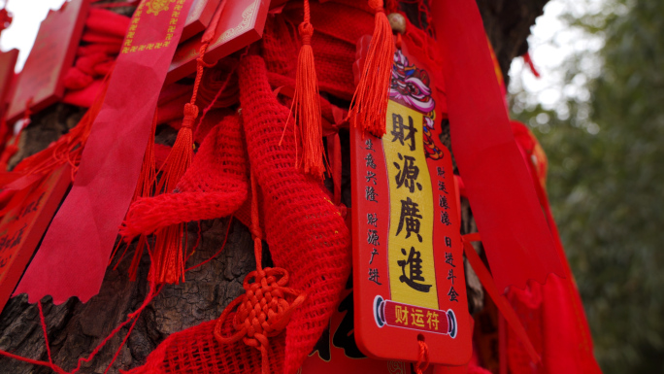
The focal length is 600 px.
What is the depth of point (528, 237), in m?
0.243
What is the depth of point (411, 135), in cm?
25.6
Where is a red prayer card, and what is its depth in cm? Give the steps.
Position in the image: (409, 229)
Endpoints: (400, 51), (415, 360)
Apparent size = sqrt((415 - 400)**2 + (360 - 51)**2) = 309 px
Real size ~ 12.0 cm
Distance from the camera = focal length * real size / apparent size = 600 * 12.0 / 309 = 23.3 cm
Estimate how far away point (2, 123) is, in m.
0.346
